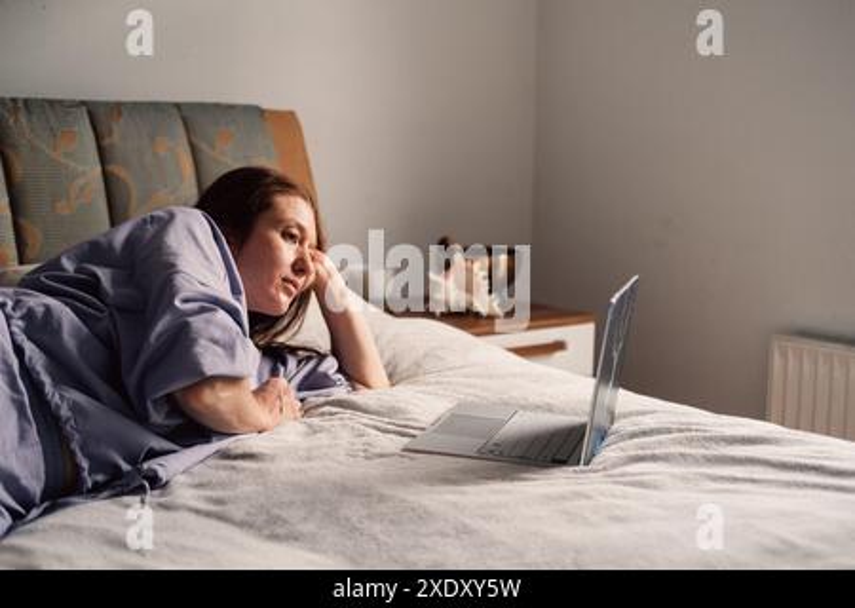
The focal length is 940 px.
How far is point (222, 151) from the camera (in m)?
2.299
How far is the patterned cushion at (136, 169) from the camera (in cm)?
215.6
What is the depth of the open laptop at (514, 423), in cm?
138.8
